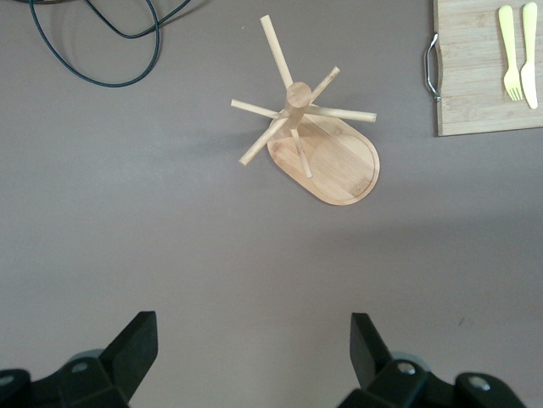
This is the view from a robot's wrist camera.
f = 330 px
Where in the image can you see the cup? I don't see any cup in this image.
How far does the camera sit from the spot at pixel <361, 229>? Roughly is fine. 24 inches.
Quick check: how far is the spot at pixel <411, 354> from the spot at pixel <72, 79>? Roughly is fine. 33 inches.
